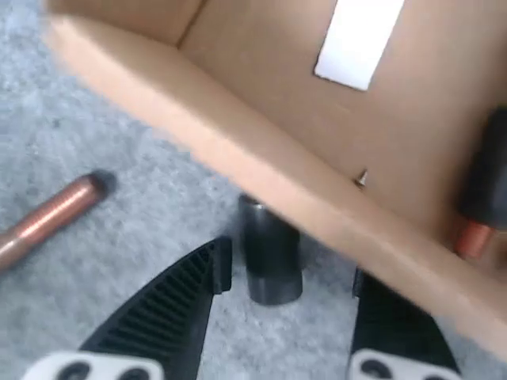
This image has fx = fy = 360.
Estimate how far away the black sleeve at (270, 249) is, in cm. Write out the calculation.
Real size ≈ 1.7 cm
Edges: (243, 250), (298, 248)
Apparent size = √((298 - 243)² + (250 - 248)²) = 55 px
Depth = focal length · real size / apparent size = 360 · 1.7 / 55 = 11.1 cm
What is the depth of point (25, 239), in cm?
11.2
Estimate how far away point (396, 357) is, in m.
0.07
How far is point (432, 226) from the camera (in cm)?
12.4
